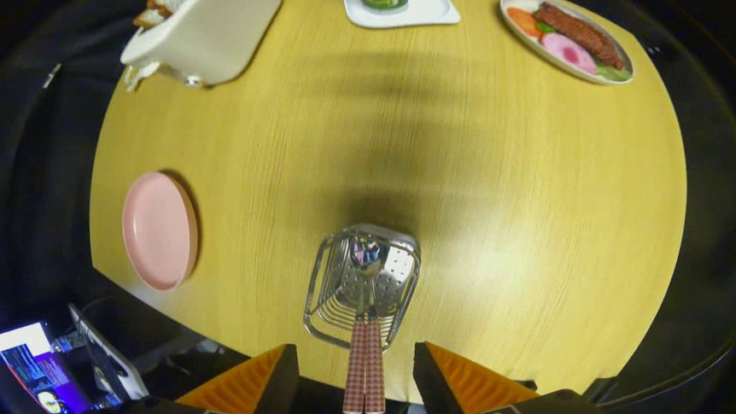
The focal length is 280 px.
Input: Distance, the pink plate seen at 159,230 to the point at 201,172? Tell me briefly.
Output: Around 14.7 cm, point to point.
Input: How far is the point at 259,96 to the desk seen at 503,207? Tell me briefly.
Output: Around 33.2 cm, point to point.
Input: What depth would a depth sensor at the camera report for the pink plate seen at 159,230? Tell me briefly.
Output: Maybe 37.4 cm.
Input: camera distance: the point at 248,144 less than the desk seen at 503,207?
Output: no
